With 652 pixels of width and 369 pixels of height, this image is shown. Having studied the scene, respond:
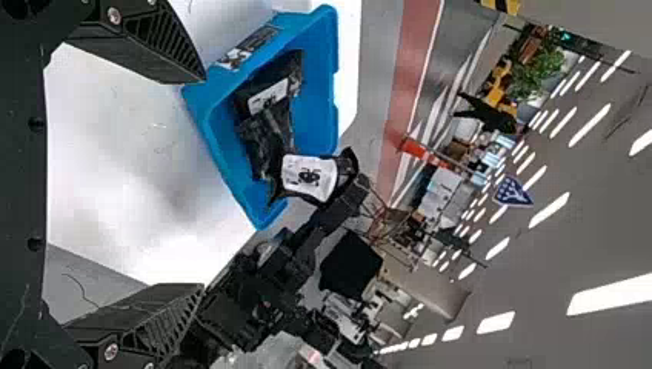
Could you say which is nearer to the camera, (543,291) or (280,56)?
(280,56)

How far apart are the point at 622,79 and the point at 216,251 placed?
7469 millimetres

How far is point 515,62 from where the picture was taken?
902.2 centimetres

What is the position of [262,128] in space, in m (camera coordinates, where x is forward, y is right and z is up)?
(0.460, -0.089, 0.076)

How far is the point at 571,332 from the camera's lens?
3.223 m

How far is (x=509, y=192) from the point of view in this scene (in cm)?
430.3

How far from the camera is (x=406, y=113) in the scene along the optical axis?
14.304ft

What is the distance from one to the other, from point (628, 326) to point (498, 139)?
7118 millimetres

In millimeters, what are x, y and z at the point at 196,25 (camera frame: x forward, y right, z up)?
(358, -141, 171)

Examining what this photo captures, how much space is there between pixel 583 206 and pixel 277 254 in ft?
17.410

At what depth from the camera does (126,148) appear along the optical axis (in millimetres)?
365

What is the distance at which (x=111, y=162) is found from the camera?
1.174ft

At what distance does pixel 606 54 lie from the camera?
6.451m

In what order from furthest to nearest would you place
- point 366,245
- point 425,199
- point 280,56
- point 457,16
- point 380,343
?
point 425,199 > point 380,343 > point 366,245 > point 457,16 > point 280,56

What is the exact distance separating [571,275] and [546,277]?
517 mm

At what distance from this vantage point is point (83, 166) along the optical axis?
33.5cm

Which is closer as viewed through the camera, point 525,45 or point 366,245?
point 366,245

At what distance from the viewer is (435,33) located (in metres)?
3.664

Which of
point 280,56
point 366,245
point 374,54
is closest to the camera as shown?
point 280,56

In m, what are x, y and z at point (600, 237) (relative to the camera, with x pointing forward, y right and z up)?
(3.656, 3.041, -0.604)

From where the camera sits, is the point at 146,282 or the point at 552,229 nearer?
the point at 146,282

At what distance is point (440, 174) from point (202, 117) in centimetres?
816.6

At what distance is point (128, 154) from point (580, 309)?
4.135 meters
